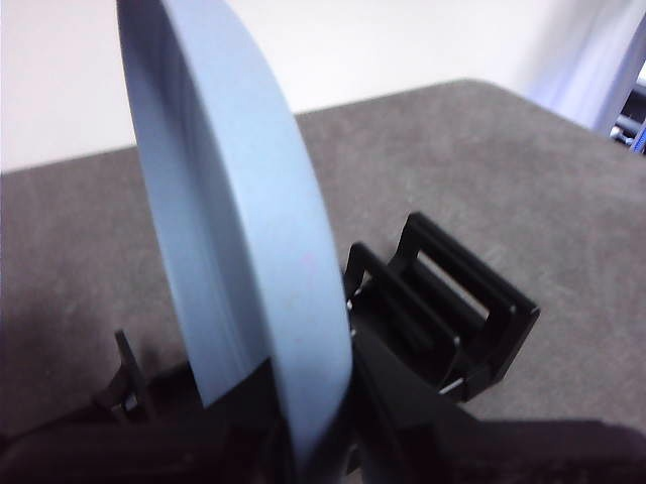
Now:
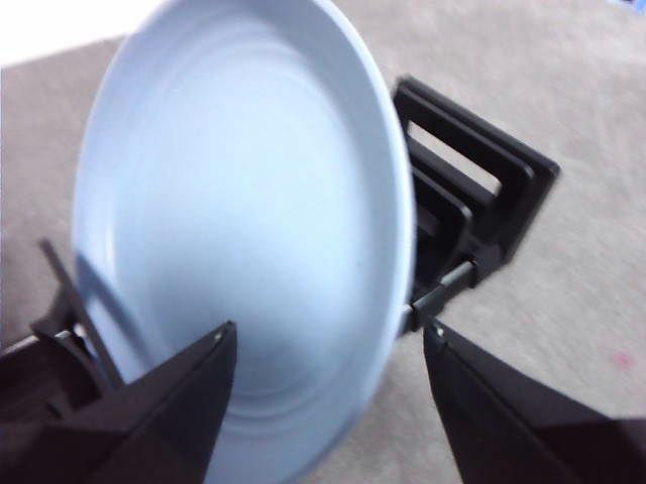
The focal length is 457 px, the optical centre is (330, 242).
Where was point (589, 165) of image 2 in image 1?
[578, 295]
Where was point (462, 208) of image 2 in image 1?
[453, 337]
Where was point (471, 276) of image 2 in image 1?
[464, 393]
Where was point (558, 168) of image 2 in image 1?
[539, 310]
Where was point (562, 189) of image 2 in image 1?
[551, 316]
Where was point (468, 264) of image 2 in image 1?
[461, 382]
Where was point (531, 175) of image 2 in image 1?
[515, 314]
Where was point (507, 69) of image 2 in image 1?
[511, 197]
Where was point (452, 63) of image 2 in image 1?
[464, 187]
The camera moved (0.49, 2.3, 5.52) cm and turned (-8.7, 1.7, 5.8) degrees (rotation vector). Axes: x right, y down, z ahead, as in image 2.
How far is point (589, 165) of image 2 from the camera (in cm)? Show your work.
Same point in image 1: (578, 295)
Lens distortion: small
With the camera's turn undone = (578, 295) rotated by (8.7, -1.7, -5.8) degrees = (561, 201)
Shift in y = 201 - 165 = 36 px
Pixels from centre = 201 - 242 = -41 px
Depth = (focal length * move down - pixels from centre * move ahead) / shift = (457 * 2.3 - (-41) * 5.52) / 36 = (1051.1 - (-226.32)) / 36 = 1277.42 / 36 = 35.5 cm
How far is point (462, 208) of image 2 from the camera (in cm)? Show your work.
Same point in image 1: (453, 337)
Lens distortion: small
With the camera's turn undone = (453, 337) rotated by (8.7, -1.7, -5.8) degrees = (442, 254)
Shift in y = 254 - 208 = 46 px
Pixels from centre = 254 - 242 = 12 px
Depth = (focal length * move down - pixels from centre * move ahead) / shift = (457 * 2.3 - 12 * 5.52) / 46 = (1051.1 - 66.24) / 46 = 984.86 / 46 = 21.4 cm
